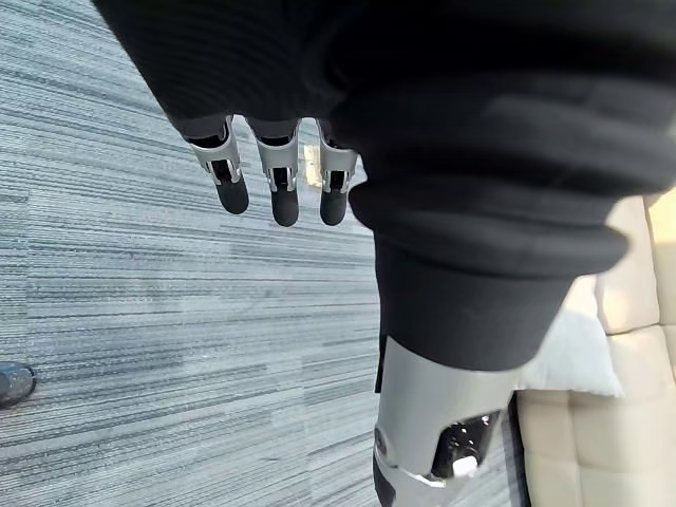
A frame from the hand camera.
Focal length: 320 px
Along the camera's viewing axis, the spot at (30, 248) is 44.2 centimetres out.
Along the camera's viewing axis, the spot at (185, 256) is 55.7 centimetres out.
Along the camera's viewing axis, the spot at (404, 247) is 5.7 centimetres out.
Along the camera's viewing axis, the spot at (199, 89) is 7.5 centimetres out.
